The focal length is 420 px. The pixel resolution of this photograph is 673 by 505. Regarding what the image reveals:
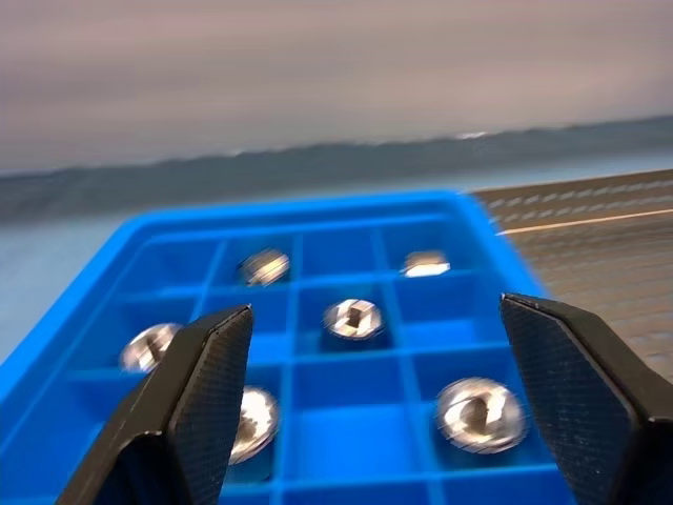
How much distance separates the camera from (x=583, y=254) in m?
0.337

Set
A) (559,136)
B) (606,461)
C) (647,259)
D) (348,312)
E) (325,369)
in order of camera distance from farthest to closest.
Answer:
(559,136) > (647,259) > (348,312) > (325,369) > (606,461)

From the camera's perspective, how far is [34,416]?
6.38 inches

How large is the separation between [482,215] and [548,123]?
37.5 cm

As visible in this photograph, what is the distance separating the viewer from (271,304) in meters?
0.238

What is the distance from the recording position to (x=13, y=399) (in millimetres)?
160

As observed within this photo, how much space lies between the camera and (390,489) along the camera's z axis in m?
0.143

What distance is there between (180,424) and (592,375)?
6.6 centimetres

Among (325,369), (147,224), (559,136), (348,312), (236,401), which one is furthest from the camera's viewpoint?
(559,136)

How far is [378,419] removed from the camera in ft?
0.656

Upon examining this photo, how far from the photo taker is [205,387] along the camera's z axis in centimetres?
7.2

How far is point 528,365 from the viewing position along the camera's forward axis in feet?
0.299

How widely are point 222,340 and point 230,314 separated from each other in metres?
0.010

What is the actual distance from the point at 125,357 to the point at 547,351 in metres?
0.201

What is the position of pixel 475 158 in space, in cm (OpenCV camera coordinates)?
(16.6, -11.6, 50.3)

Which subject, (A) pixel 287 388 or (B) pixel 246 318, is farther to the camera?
(A) pixel 287 388

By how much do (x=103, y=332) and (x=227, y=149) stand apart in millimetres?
381

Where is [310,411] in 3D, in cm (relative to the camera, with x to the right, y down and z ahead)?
(-1.4, 7.8, 20.4)

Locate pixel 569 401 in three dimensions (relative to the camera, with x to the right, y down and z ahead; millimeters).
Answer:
(42, 27, 75)

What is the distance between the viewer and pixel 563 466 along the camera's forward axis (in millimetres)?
77

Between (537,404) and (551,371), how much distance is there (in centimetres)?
1.0

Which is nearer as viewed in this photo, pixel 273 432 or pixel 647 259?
pixel 273 432

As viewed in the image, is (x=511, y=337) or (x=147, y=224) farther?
(x=147, y=224)
